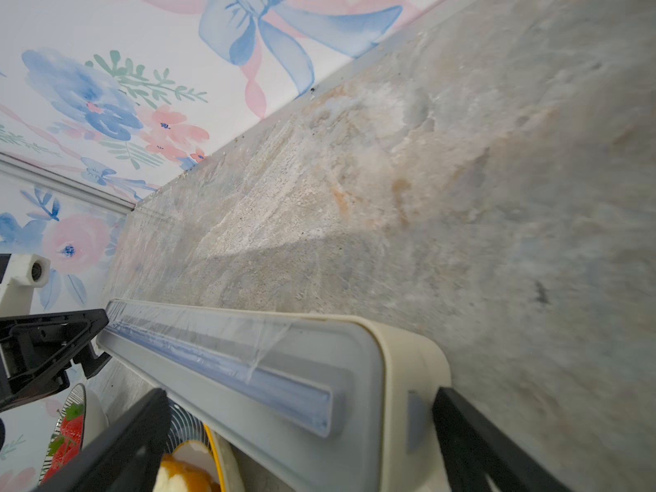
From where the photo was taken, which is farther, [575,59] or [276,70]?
[276,70]

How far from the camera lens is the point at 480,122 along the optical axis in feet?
0.48

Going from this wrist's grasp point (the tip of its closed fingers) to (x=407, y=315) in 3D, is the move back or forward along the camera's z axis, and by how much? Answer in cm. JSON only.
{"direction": "forward", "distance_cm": 4.6}

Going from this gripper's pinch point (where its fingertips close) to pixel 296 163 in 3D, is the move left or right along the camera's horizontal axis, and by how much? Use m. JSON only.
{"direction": "left", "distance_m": 0.022}

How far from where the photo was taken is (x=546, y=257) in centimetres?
11.4

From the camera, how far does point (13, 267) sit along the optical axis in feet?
0.83

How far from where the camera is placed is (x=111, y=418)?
0.36 m

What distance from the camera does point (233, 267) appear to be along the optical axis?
0.853 feet

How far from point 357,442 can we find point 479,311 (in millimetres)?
74

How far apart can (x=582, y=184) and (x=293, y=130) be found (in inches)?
8.26

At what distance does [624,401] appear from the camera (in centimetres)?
9.2

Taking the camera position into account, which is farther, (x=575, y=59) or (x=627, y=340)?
(x=575, y=59)

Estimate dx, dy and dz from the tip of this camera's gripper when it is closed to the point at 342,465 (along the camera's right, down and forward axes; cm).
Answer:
(1.1, 1.1, -1.2)

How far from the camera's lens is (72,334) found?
0.796 feet

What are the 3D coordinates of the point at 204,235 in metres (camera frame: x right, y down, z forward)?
(-0.152, -0.012, 0.325)

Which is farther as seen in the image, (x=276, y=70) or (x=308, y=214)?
(x=276, y=70)

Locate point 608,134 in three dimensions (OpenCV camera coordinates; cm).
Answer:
(10.5, -3.9, 11.3)

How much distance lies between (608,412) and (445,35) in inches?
7.42

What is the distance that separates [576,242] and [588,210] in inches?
0.47

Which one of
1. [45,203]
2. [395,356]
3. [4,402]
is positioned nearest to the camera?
[395,356]

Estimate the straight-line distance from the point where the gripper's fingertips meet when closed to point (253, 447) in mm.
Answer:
34

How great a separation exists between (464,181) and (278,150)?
0.18 m

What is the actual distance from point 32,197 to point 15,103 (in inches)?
11.90

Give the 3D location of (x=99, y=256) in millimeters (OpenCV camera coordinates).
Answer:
(-584, 24, 656)

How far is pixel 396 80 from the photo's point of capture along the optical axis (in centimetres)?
19.1

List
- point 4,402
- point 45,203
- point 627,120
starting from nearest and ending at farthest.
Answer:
point 627,120, point 4,402, point 45,203

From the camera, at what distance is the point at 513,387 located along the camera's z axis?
0.11 metres
